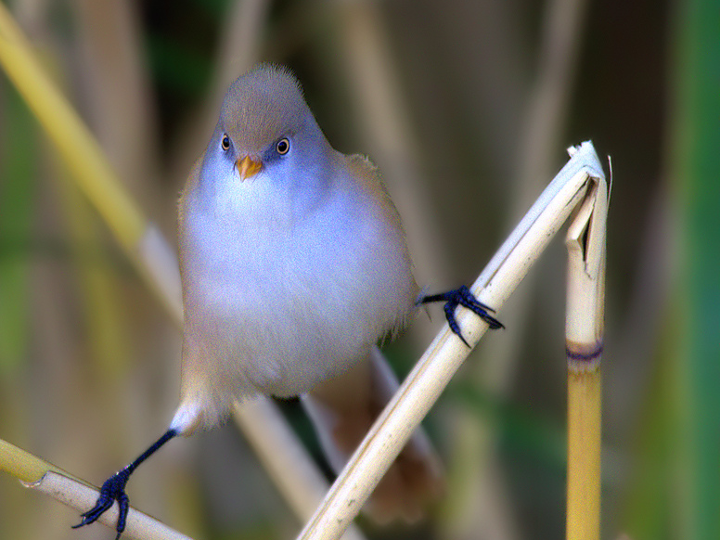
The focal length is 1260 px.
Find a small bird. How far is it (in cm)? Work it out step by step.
Location: (289, 279)
Edge pixels: (281, 68), (385, 513)
Span in pixels = √((385 - 281)² + (513 - 68)²) = 457 px
Real span ≈ 10.7 cm
Distance = focal length · real span / span in pixels = 1260 · 10.7 / 457 = 29.5 cm
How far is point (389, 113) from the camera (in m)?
0.389
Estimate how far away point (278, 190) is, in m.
0.286
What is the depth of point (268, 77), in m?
0.294
